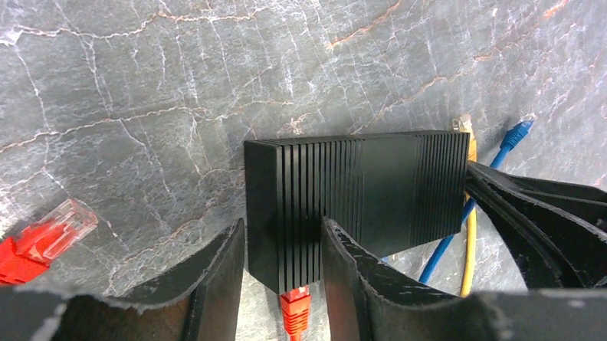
can u tell if the red plug at x=21, y=258 is left or right of gripper
left
how far away is the red plug at x=21, y=258 from the camera in this shot
A rough figure will do.
about 0.10 m
